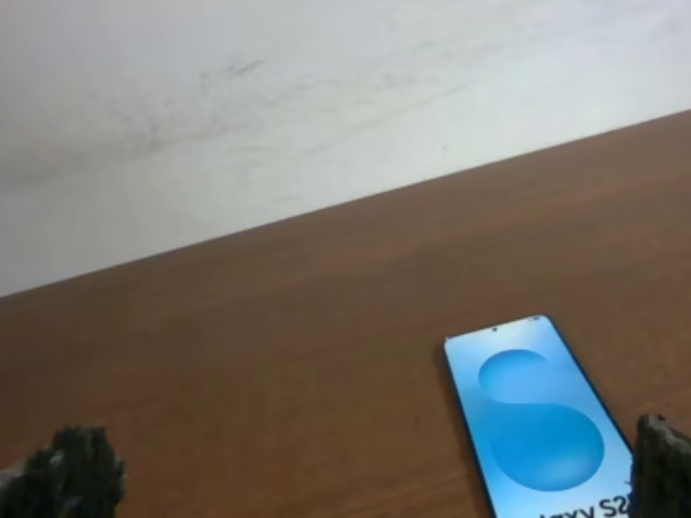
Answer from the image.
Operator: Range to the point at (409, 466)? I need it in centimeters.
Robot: Approximately 29.5 centimeters
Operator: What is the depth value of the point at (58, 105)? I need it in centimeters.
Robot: Approximately 56.6 centimeters
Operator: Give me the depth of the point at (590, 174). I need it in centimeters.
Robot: Approximately 53.4 centimeters
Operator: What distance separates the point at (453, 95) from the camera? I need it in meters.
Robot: Approximately 0.583 meters
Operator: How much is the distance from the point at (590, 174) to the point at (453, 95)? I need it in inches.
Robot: Approximately 6.6 inches
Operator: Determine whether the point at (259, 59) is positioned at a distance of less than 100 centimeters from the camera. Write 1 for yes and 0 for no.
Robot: 1
